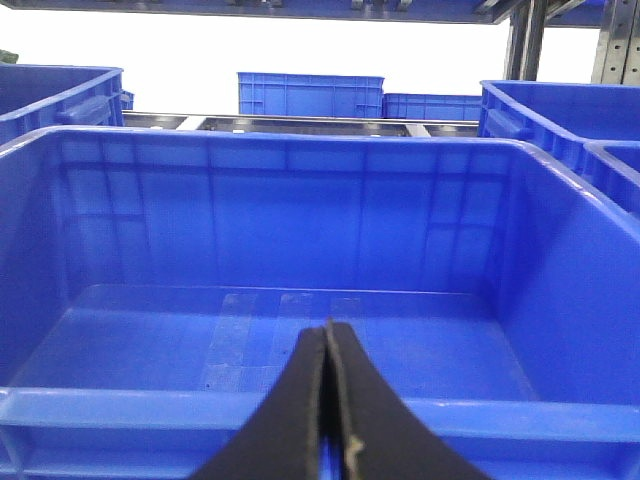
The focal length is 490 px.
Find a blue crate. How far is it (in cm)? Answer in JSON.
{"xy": [267, 94], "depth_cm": 146.5}
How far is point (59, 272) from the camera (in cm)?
44.3
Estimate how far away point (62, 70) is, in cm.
71.8
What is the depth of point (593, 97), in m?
0.74
